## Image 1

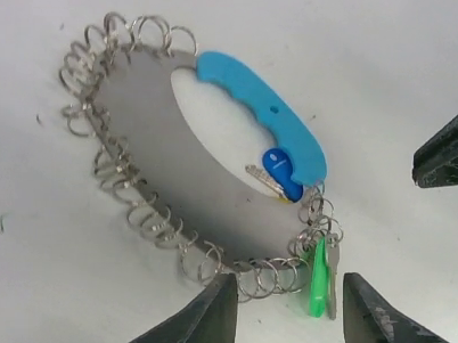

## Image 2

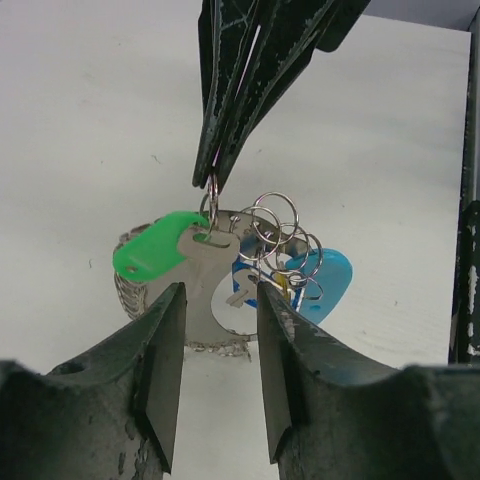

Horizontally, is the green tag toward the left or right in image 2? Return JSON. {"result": "left"}
